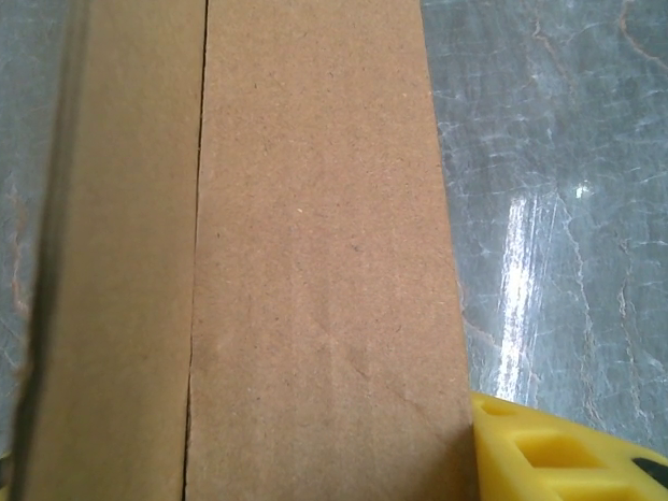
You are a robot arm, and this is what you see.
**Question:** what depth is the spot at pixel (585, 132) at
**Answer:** About 293 millimetres.

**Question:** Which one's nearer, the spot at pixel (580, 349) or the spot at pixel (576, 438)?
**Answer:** The spot at pixel (576, 438).

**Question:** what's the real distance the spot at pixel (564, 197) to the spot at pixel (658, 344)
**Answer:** About 107 millimetres.

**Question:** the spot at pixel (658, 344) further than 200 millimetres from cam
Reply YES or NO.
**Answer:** YES.

